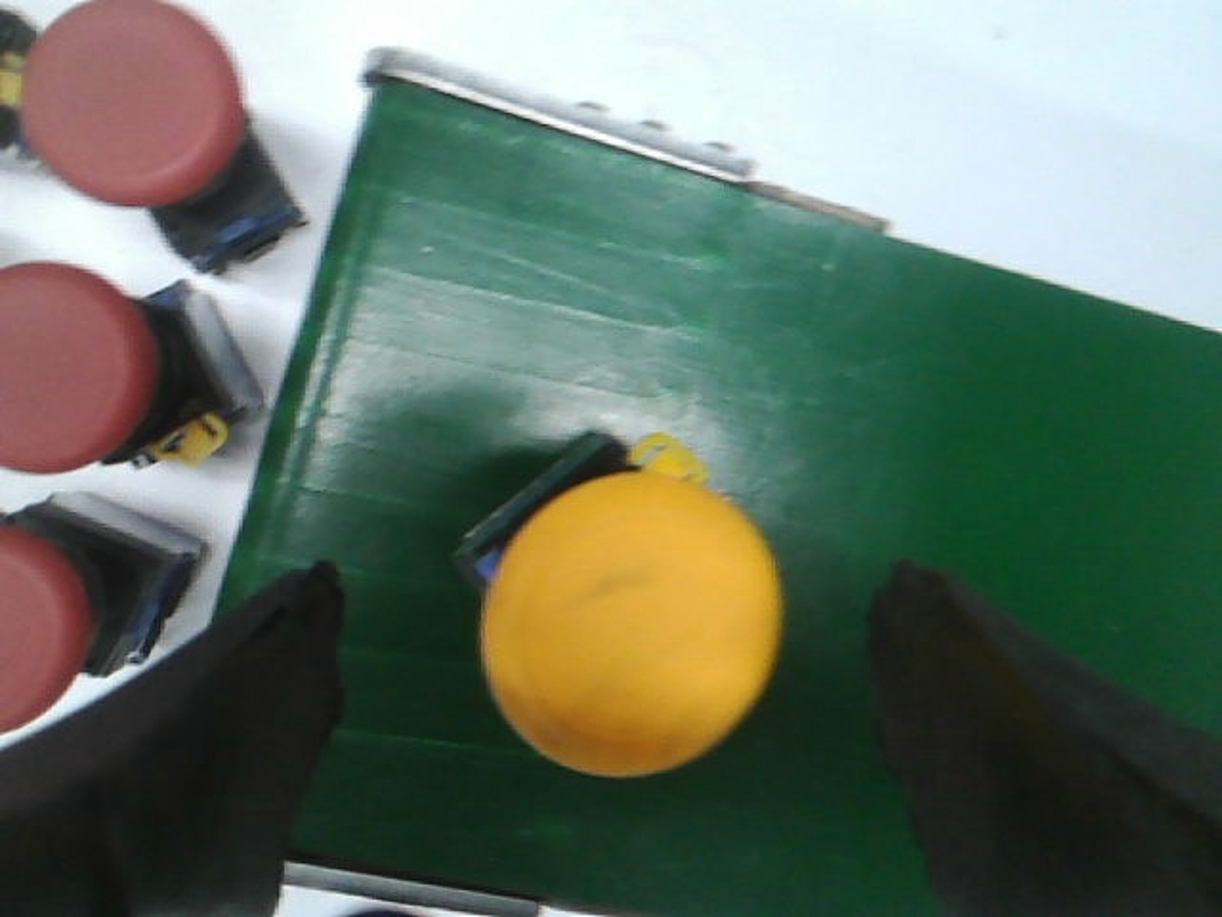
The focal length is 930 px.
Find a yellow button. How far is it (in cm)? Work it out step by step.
Location: (634, 602)
Edges: (631, 472), (631, 774)
Size in pixels = 774 - 472 = 302 px
Real size: about 3.9 cm
Distance from the camera = focal length * real size / size in pixels = 930 * 3.9 / 302 = 12.0 cm
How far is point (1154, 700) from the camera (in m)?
0.211
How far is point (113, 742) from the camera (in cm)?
7.3
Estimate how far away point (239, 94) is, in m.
0.177
